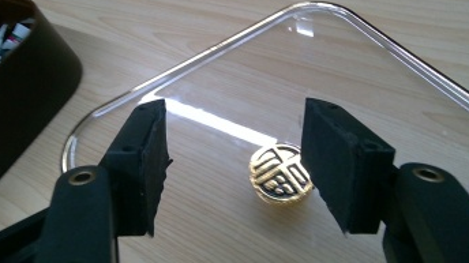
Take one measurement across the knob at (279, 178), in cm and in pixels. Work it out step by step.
Physical span: about 3.1 cm
Edge pixels: (268, 145), (288, 202)
Span in pixels = sqrt((288 - 268)^2 + (202 - 145)^2) = 60 px
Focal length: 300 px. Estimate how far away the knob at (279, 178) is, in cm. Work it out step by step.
Depth = focal length * physical span / span in pixels = 300 * 3.1 / 60 = 15.5 cm
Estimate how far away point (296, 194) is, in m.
0.147
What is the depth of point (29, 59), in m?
0.211
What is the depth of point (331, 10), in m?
0.249
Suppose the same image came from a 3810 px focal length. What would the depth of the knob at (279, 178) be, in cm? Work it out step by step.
Depth = focal length * physical span / span in pixels = 3810 * 3.1 / 60 = 196.8 cm
